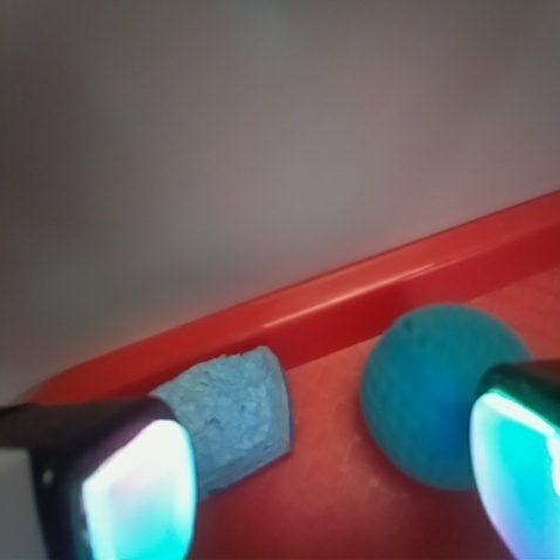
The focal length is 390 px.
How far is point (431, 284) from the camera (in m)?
0.113
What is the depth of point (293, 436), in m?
0.104
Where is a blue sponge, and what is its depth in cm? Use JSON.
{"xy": [232, 403], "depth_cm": 9.1}
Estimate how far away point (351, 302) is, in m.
0.108
